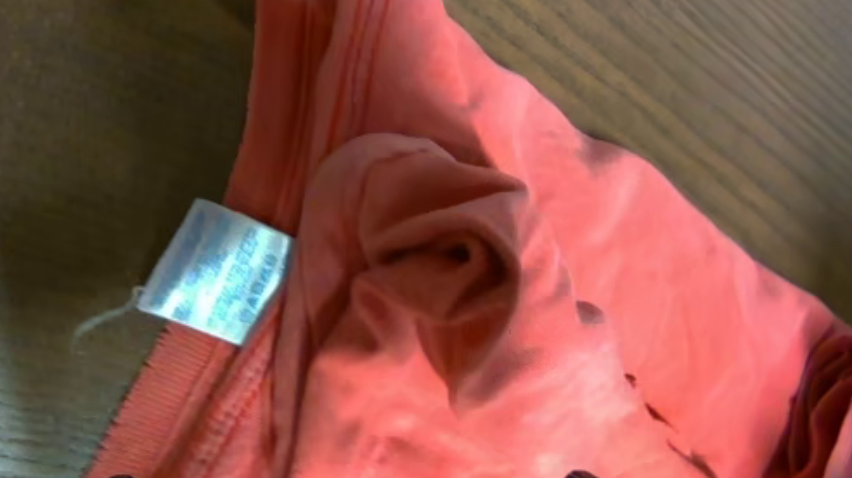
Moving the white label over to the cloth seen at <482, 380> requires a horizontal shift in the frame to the right.
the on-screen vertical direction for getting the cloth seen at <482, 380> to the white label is up
